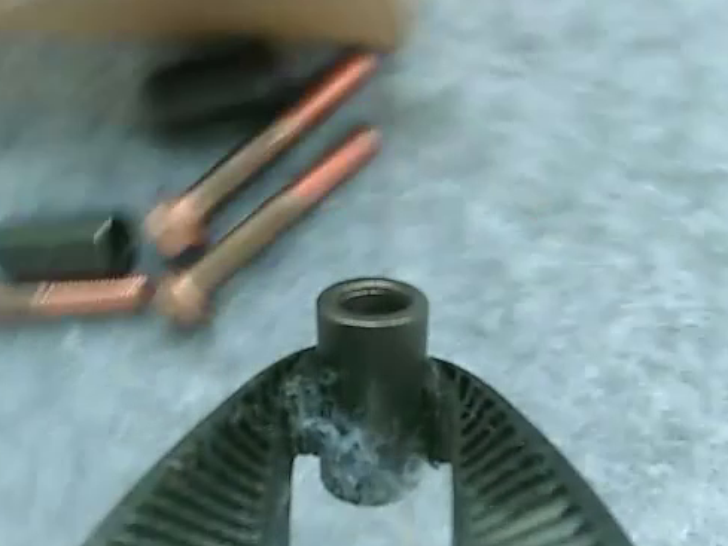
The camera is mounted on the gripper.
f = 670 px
The 3D distance between the surface at column 444, row 543 and the black sleeve at column 372, row 322 comes to 10.3 centimetres.
The 3D distance between the surface at column 33, row 274 and the surface at column 694, row 139 comes to 18.3 centimetres.
The 3D distance between the surface at column 142, row 109 and the surface at column 112, row 51 comes to 2.0 centimetres.
The 3D distance between the surface at column 210, row 240 and the surface at column 588, row 231 comes to 10.5 centimetres.
In this image, the depth of the black sleeve at column 372, row 322 is roughly 10.6 centimetres.
From the look of it, the surface at column 444, row 543 is 18.3 centimetres from the camera.
The distance from the camera to the surface at column 142, row 109 is 20.1 centimetres.
